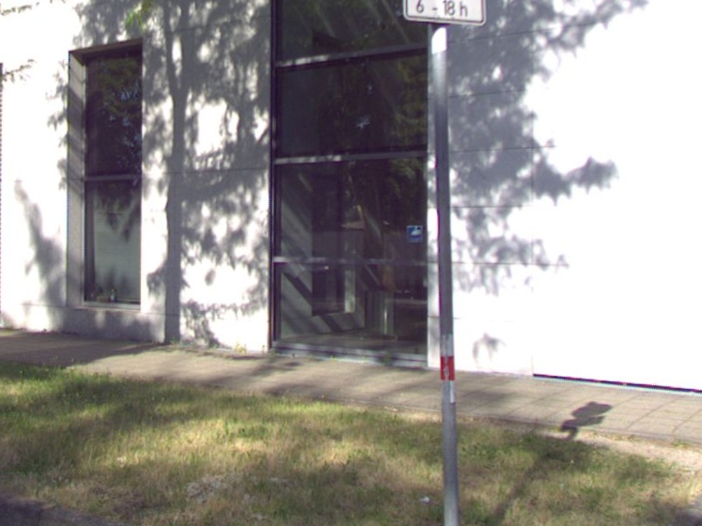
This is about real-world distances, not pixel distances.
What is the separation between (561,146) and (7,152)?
27.8ft

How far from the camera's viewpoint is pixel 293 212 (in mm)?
12190

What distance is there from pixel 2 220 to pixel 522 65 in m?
8.31

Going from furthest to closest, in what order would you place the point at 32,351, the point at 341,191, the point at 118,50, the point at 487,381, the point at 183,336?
the point at 341,191 → the point at 118,50 → the point at 183,336 → the point at 32,351 → the point at 487,381

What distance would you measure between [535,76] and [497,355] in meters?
2.86

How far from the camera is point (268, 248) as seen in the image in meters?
11.8

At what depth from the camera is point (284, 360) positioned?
11.0m

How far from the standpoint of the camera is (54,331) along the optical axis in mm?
13598

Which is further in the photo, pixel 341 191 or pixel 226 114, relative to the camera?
pixel 341 191

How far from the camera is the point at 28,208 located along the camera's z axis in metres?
13.9

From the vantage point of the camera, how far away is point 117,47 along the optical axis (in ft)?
43.7

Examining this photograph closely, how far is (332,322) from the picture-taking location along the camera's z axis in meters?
15.9

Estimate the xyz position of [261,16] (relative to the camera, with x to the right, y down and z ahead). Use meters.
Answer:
(-1.13, -3.04, 11.79)

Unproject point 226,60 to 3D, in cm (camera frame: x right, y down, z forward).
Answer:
(-161, -256, 1206)

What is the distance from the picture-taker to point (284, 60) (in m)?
11.8

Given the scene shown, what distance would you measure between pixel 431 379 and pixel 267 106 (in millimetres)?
4061

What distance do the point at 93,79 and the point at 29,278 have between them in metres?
3.18

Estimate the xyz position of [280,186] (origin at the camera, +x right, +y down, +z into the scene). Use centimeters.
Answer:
(-91, -95, 1208)

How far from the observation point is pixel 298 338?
45.5 ft

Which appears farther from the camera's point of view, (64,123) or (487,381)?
(64,123)

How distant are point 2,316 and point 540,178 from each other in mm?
8531

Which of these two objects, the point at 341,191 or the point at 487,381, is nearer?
the point at 487,381

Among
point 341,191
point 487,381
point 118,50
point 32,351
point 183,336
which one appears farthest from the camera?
point 341,191
